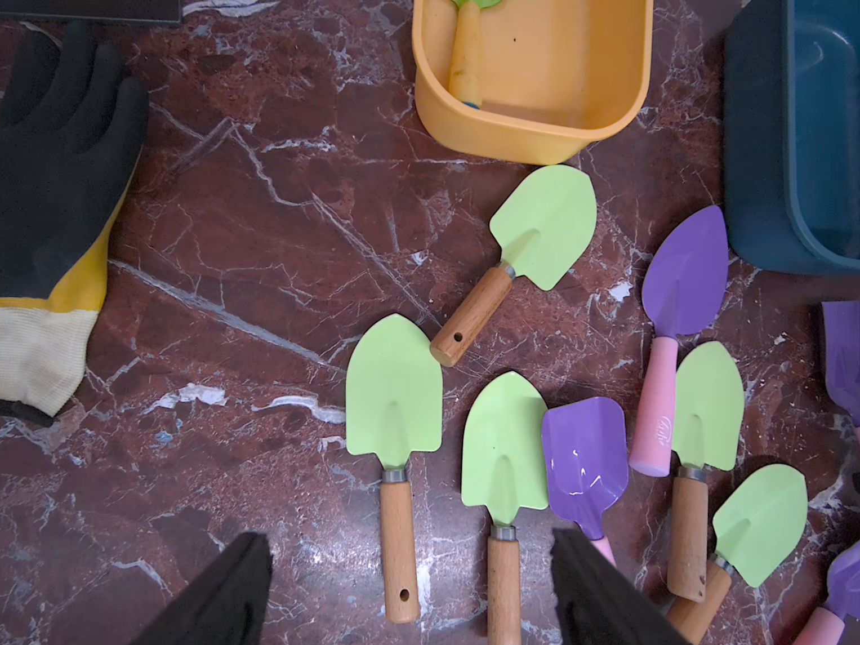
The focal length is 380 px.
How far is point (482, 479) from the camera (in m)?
0.29
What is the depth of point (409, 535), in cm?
25.9
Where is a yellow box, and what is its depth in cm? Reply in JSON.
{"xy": [565, 69], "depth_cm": 31.7}
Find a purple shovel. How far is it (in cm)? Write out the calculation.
Location: (689, 266)
Endpoints: (629, 463), (709, 206)
Size in pixels = √((709 − 629)² + (463 − 206)²) = 269 px
Physical size ≈ 21.0 cm
Depth = focal length × physical size ÷ size in pixels = 380 × 21.0 ÷ 269 = 29.7 cm
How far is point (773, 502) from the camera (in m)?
0.32
